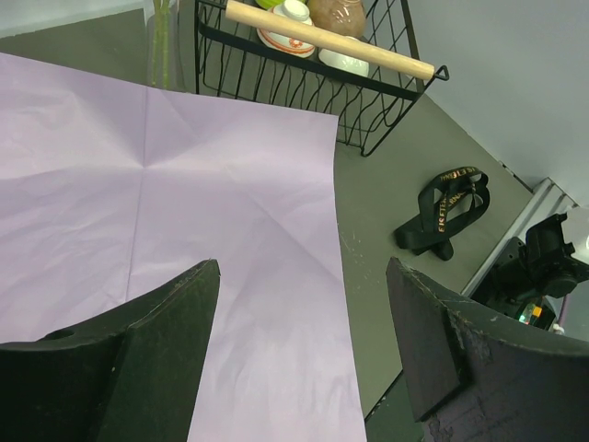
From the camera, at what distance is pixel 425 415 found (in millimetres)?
102

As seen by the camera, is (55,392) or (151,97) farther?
(151,97)

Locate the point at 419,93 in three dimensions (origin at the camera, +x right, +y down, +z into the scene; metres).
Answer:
(0.160, -0.171, 0.476)

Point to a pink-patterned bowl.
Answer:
(285,40)

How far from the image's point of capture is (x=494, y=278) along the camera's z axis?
55.1 cm

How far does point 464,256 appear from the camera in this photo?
576 millimetres

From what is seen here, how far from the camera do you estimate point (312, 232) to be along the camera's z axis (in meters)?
0.508

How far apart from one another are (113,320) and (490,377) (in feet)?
0.268

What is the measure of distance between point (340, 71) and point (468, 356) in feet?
1.398

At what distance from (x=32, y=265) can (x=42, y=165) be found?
0.127 metres

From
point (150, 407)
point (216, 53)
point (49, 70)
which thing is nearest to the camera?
point (150, 407)

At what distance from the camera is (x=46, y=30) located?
1.761 ft

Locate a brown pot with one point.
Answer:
(336, 11)

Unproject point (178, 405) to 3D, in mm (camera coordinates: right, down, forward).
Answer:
(-35, 53, 102)

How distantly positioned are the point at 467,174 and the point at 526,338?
0.626m

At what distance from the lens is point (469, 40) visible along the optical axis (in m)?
0.682

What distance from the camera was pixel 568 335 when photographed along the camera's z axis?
557mm

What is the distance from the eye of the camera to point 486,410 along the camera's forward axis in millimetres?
69

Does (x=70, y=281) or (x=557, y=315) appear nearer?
(x=70, y=281)
